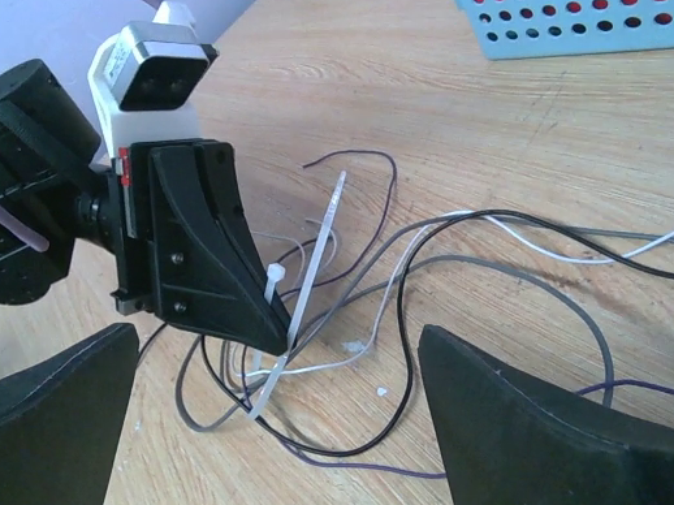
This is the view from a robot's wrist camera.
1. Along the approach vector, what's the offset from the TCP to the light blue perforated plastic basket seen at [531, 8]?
Approximately 254 millimetres.
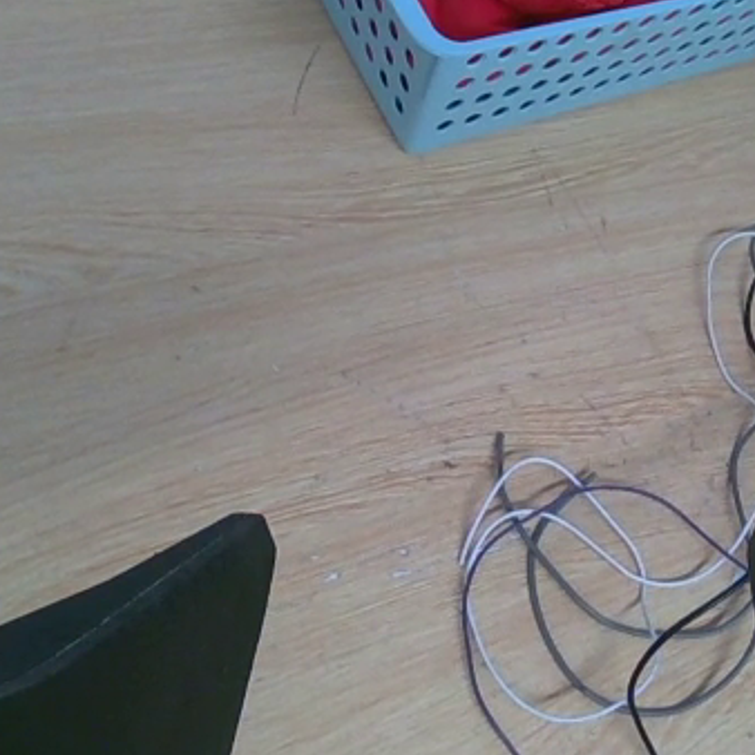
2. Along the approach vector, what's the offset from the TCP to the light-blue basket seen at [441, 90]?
Approximately 260 millimetres.
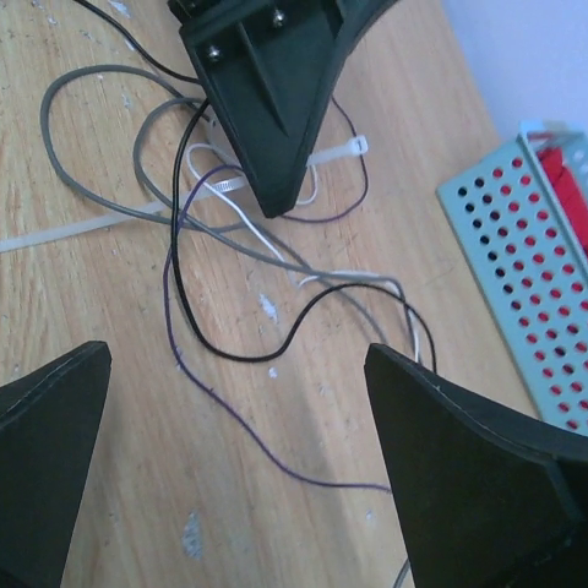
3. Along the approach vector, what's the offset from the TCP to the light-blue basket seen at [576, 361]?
Approximately 117 millimetres.
